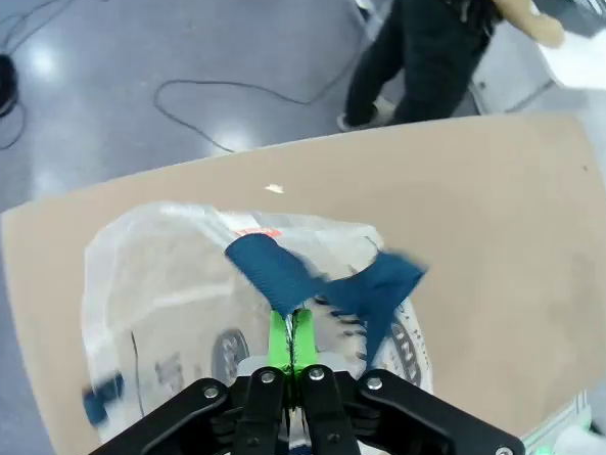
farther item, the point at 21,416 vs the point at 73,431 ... the point at 21,416
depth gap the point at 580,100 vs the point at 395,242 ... 0.65 m
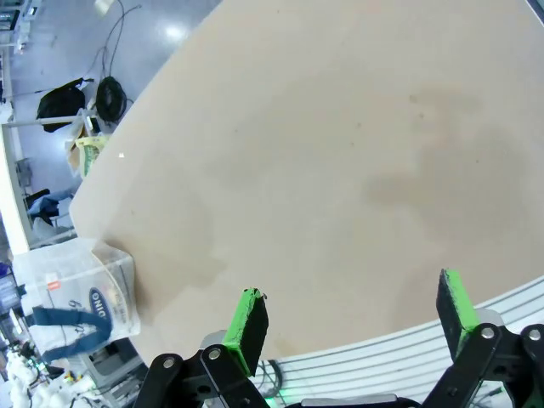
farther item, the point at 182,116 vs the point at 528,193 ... the point at 182,116
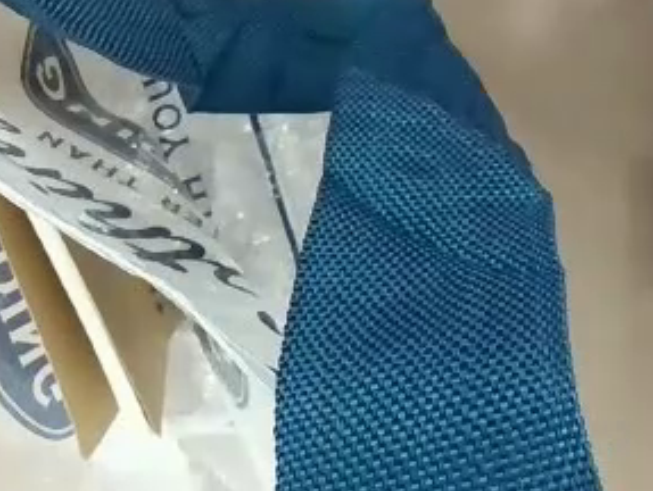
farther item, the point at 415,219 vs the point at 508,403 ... the point at 415,219
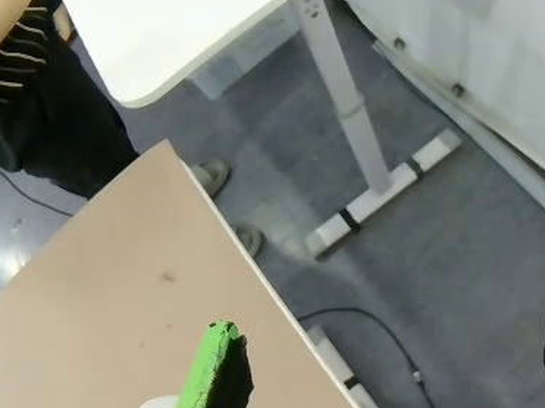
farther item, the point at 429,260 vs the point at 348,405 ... the point at 429,260
